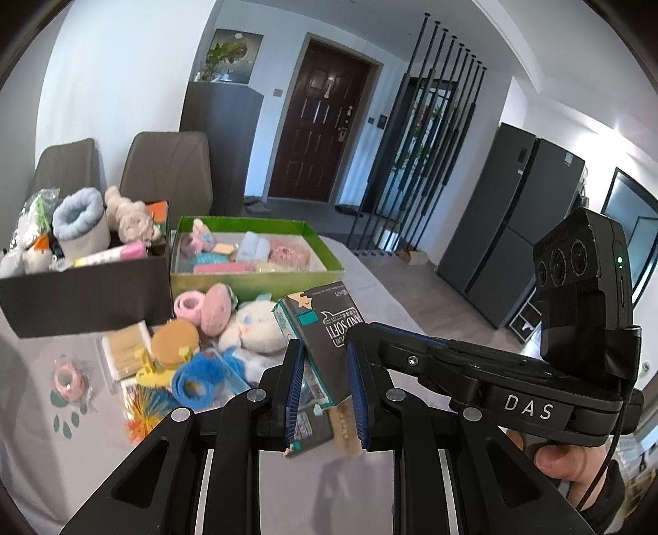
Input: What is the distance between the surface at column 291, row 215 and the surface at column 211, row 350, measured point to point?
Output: roughly 251.3 centimetres
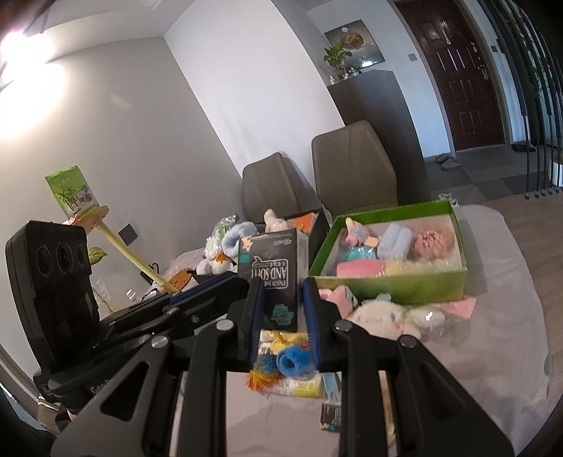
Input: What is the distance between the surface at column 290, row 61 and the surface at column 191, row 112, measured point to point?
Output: roughly 75.6 centimetres
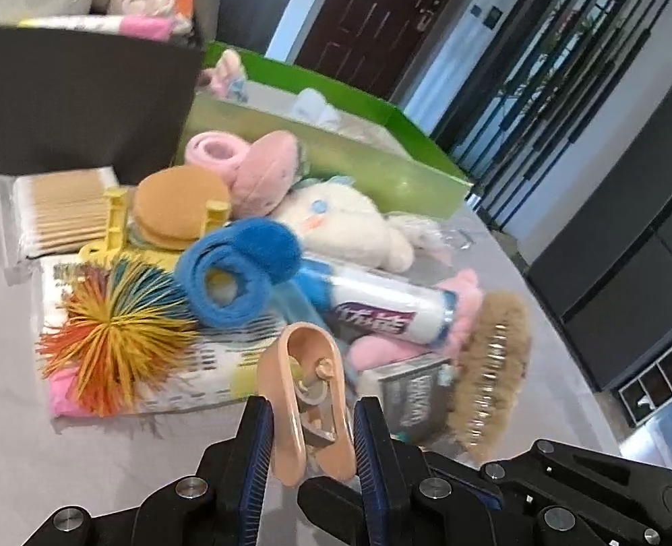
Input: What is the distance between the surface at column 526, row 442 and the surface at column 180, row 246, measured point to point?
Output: roughly 28.3 centimetres
